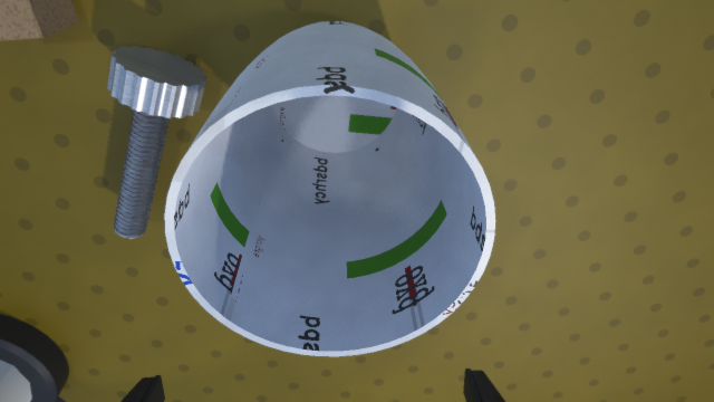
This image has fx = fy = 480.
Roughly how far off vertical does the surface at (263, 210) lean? 4°
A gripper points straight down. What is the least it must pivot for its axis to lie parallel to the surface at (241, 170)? 4°
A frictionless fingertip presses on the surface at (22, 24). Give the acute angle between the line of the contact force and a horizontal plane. 90°
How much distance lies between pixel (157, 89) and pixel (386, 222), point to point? 0.11 m
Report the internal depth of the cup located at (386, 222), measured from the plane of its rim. 0.12 m
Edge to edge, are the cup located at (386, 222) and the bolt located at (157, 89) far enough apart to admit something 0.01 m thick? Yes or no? Yes
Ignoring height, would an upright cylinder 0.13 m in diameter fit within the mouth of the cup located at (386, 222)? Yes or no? No
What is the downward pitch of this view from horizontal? 59°
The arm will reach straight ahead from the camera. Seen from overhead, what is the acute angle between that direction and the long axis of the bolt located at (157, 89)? 25°
